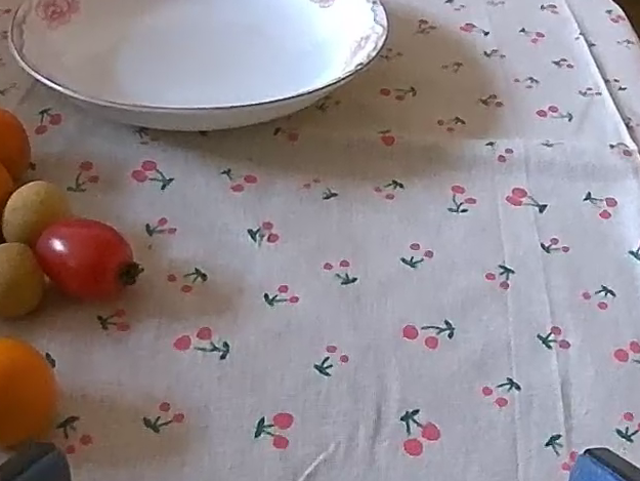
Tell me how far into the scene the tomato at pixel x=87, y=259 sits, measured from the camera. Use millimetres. 255mm.
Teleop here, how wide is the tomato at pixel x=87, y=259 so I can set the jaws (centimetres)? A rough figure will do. 3cm.
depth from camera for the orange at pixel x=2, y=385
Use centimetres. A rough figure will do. 21cm.
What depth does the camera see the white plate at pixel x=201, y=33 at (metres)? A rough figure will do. 0.39m.
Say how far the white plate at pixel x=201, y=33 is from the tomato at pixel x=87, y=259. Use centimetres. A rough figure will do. 19cm.
